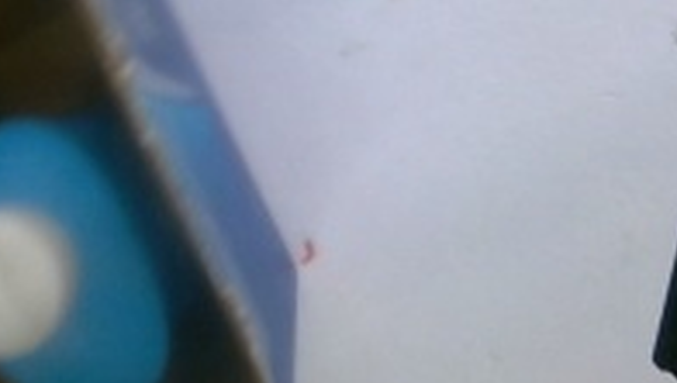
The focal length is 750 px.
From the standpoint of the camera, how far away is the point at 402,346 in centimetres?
36.5

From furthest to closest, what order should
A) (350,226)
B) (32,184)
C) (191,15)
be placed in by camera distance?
(350,226) → (191,15) → (32,184)

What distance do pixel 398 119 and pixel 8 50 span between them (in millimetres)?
180

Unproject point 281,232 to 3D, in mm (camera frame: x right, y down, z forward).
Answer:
(-27, 19, 350)

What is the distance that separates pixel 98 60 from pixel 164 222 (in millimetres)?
157

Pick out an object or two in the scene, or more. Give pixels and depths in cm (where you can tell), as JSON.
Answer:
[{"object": "blue bottle", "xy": [56, 277], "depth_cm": 15.8}, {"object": "box wall", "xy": [184, 143]}]

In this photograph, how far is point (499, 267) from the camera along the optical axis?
36.1 cm

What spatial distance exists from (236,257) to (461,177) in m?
0.17

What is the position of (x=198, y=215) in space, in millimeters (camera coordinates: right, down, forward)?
(-35, 6, 184)

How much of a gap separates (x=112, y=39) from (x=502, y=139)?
0.22 meters

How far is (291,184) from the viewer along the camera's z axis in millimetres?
346

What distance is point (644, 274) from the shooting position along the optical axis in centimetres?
36.7

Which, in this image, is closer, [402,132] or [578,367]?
[402,132]

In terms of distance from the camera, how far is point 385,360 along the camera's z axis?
1.198 ft

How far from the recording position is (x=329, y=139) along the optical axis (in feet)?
1.13

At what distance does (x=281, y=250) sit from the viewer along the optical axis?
329 millimetres

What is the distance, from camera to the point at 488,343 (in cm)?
36.7
